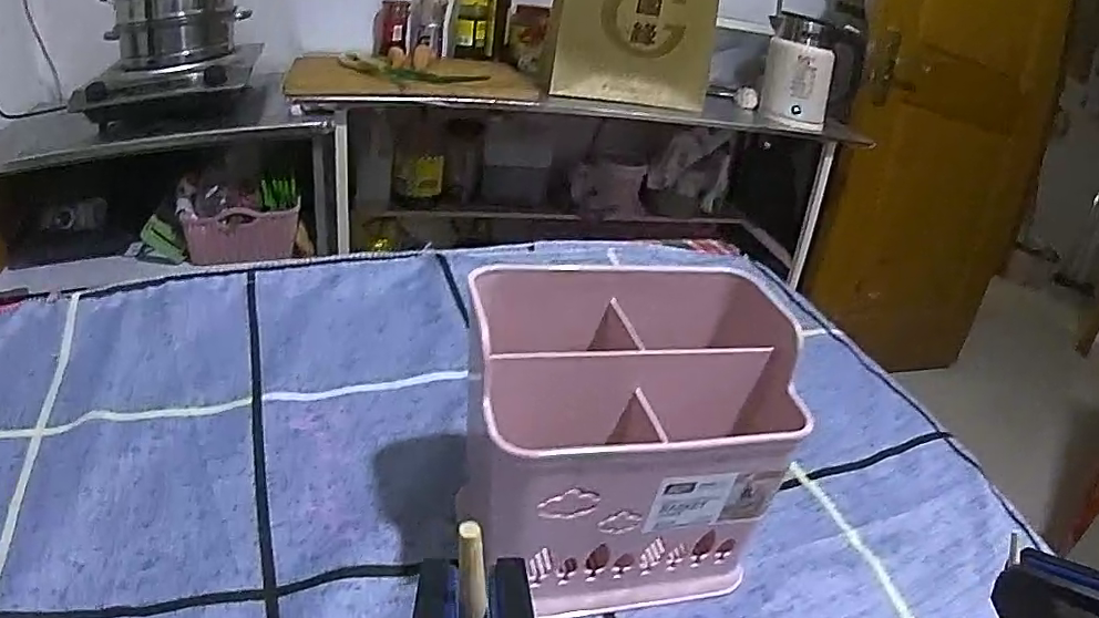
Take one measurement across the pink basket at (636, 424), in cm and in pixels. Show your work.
Physical size ≈ 16.8 cm
Edge pixels: (635, 605), (637, 267)
Size in the image = √((637 - 635)² + (605 - 267)²) = 338 px
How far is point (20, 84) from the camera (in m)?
1.110
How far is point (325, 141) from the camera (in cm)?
107.6
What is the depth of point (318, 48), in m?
1.370
